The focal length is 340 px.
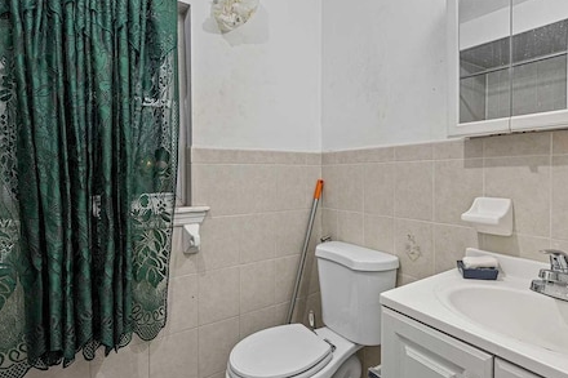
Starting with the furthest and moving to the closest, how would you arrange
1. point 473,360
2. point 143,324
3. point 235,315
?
1. point 235,315
2. point 143,324
3. point 473,360

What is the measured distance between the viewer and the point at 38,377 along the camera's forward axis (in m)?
1.34

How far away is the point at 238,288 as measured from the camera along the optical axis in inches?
67.2

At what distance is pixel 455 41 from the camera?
1.11m

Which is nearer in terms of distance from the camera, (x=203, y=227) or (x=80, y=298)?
(x=80, y=298)

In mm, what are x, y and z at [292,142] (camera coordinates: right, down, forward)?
(59, -259, 1846)

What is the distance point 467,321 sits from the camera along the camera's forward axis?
0.78m

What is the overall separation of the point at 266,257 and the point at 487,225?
42.6 inches

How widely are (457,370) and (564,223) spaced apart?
0.56 meters

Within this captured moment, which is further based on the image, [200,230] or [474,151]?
[200,230]

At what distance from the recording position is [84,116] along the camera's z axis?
126 cm

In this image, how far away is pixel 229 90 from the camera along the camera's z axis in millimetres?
1654

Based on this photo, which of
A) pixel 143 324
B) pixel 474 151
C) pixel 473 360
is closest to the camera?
pixel 473 360

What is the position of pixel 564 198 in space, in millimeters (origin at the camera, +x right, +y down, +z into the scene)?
(843, 27, 905)

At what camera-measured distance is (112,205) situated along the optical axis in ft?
4.35

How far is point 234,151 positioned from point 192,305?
0.73m

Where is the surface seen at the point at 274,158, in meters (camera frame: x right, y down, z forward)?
(-0.04, -0.17, 1.78)

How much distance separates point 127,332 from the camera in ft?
4.53

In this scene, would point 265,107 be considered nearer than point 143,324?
No

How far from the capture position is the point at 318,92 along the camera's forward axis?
193 cm

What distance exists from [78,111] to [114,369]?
3.30ft

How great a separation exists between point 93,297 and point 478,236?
4.63 ft

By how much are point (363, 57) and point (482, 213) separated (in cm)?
96
